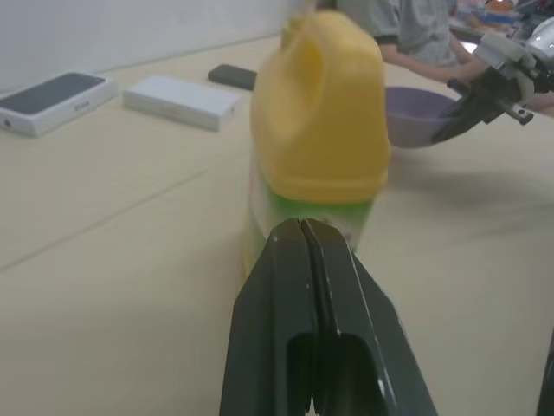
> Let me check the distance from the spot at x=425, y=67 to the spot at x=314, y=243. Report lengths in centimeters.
106.8 centimeters
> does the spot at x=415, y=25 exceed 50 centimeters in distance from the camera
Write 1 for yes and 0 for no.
1
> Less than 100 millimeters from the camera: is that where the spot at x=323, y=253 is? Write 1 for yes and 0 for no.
1
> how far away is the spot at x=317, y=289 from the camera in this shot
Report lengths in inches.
2.6 inches
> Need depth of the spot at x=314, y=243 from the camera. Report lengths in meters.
0.075 meters
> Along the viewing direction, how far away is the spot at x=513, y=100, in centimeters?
35.3 centimeters
